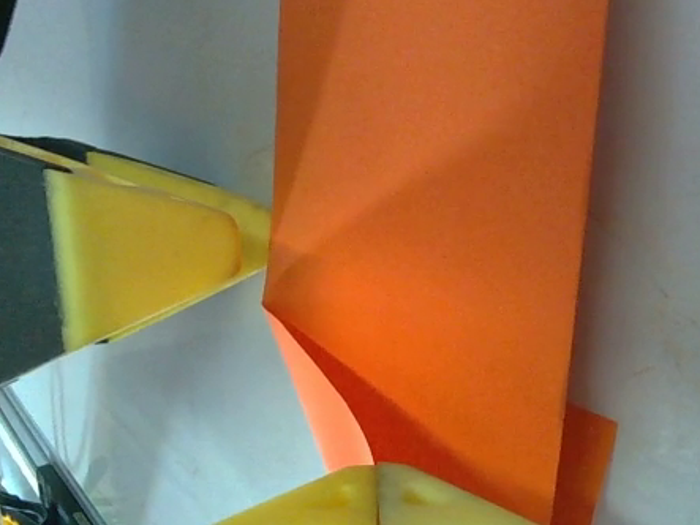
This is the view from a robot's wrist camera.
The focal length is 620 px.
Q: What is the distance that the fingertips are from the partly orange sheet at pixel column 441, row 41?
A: 8.8 centimeters
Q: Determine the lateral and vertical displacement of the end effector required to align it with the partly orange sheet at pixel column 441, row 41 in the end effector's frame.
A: 1.3 centimeters right; 5.8 centimeters up
